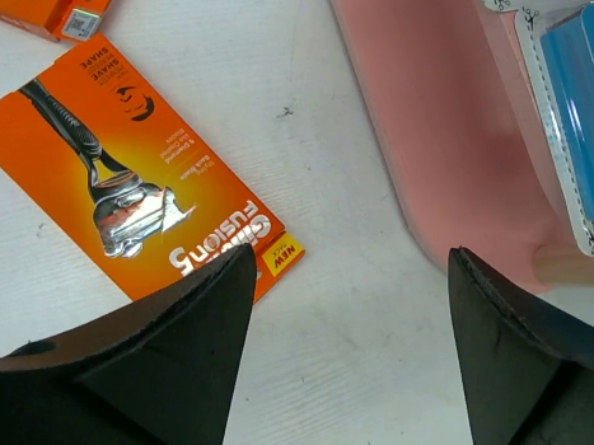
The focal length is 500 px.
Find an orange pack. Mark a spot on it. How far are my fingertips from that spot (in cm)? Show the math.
Where the fingertips would meet: at (353, 255), depth ≈ 14.9 cm
Orange pack: at (90, 141), depth ≈ 31.1 cm
Ahead = object depth - fingertip depth = 31.1 - 14.9 = 16.2 cm
Right of the fingertips ≈ -17.0 cm
Down from the fingertips ≈ -5.2 cm
Total distance = sqrt(ahead^2 + right^2 + down^2) = sqrt(16.2^2 + (-17.0)^2 + (-5.2)^2) = 24.1 cm
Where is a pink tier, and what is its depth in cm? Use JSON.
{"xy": [436, 59], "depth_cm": 37.8}
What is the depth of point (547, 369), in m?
0.068
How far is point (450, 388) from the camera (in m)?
0.371
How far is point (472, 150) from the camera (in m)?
0.374
